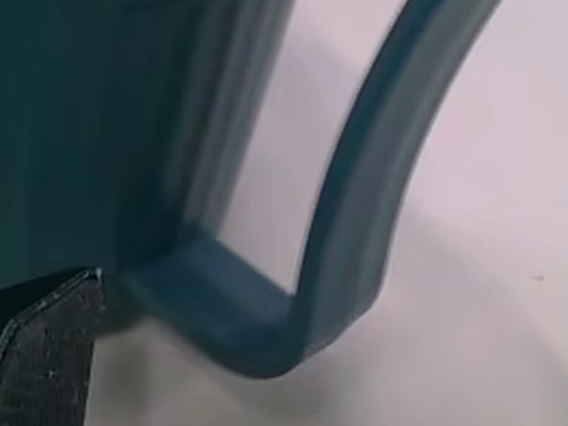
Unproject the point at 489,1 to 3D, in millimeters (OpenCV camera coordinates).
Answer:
(21, -22, 89)

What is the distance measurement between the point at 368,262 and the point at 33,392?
0.049 metres

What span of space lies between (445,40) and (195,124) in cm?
3.7

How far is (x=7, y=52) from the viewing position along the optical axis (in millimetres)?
92

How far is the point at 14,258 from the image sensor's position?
11.2 cm

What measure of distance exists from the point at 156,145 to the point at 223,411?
43 millimetres

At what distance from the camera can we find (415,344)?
0.494ft

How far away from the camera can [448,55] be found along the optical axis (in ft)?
0.299

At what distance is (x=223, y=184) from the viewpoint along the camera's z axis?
0.437 feet

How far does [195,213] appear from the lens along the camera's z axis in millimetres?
127

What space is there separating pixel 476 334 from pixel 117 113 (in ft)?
0.275

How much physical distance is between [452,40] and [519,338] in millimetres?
83

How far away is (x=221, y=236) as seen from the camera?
157mm

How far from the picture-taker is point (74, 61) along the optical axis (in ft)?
0.312

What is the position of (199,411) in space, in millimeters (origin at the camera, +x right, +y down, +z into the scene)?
(-13, 30, 125)

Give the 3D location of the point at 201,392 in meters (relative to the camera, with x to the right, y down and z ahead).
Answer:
(-0.013, 0.027, 0.128)

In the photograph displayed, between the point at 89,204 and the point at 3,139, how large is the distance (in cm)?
1.5

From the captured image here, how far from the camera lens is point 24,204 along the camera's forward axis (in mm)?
107
